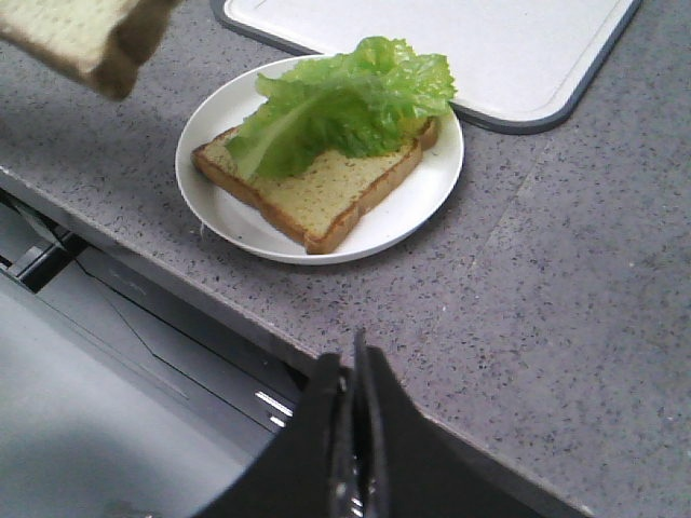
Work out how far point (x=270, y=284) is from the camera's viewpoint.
30.5 centimetres
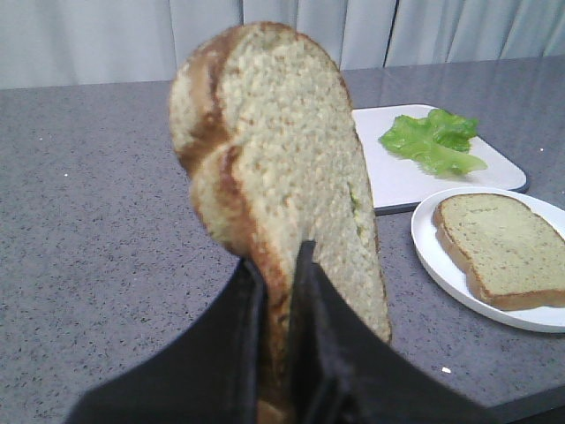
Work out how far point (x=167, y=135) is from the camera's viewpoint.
58.4 centimetres
